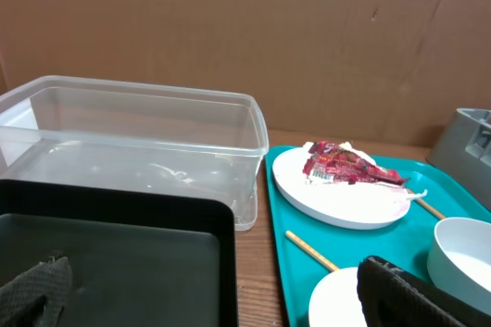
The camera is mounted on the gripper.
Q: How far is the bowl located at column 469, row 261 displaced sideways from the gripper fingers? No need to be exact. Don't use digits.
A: right by two hundred eighty millimetres
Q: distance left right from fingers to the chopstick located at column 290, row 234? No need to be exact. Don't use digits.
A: right by eighty-five millimetres
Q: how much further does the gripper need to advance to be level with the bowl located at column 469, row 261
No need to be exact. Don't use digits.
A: one hundred seventy-seven millimetres
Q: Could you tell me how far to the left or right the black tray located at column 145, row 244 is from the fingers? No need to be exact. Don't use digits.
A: left by seventy-four millimetres
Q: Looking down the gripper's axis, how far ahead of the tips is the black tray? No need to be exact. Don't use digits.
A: one hundred seventy-six millimetres
